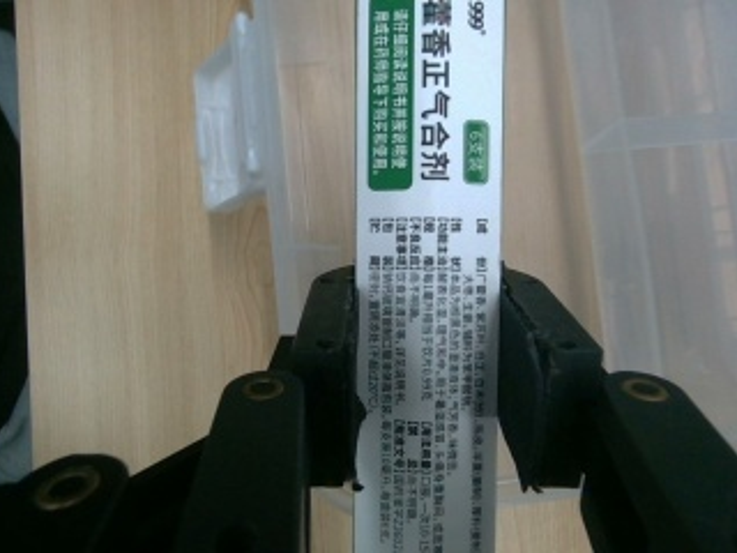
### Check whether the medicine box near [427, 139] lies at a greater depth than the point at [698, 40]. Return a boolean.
false

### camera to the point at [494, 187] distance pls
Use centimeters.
9 cm

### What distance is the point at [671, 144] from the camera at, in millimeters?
293 mm

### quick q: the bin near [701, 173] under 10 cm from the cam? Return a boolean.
false

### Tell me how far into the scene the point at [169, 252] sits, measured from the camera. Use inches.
11 in

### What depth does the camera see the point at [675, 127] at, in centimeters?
29 cm

